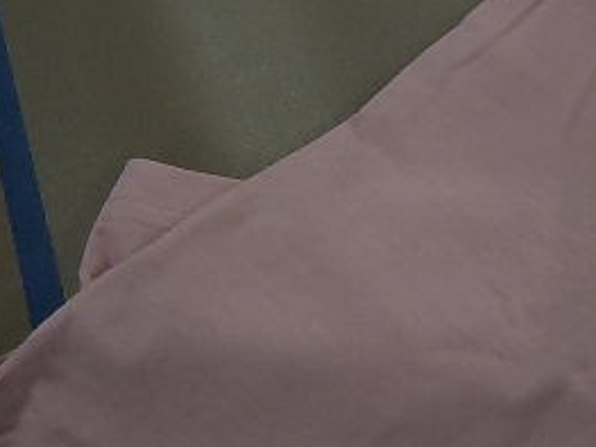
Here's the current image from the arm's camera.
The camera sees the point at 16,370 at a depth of 275 millimeters.
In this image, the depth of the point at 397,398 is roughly 264 millimeters.
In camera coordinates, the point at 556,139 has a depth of 289 millimeters.
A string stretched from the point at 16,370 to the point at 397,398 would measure 94 millimeters.
